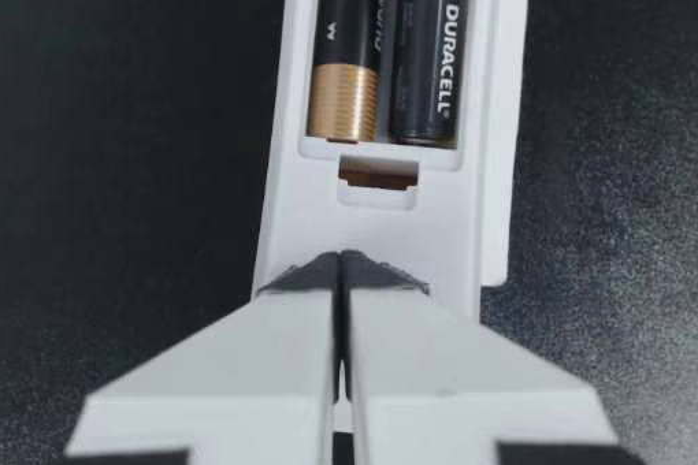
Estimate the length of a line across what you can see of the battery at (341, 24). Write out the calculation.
True size ≈ 1.3 cm
Edge pixels: (317, 23), (383, 28)
Apparent size = sqrt((383 - 317)^2 + (28 - 23)^2) = 66 px
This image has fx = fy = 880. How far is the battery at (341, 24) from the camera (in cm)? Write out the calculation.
Depth = focal length * true size / apparent size = 880 * 1.3 / 66 = 17.3 cm
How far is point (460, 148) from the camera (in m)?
0.17
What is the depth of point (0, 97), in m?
0.20
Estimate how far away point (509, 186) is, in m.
0.19
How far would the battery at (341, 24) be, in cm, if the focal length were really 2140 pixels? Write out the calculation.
Depth = focal length * true size / apparent size = 2140 * 1.3 / 66 = 42.2 cm
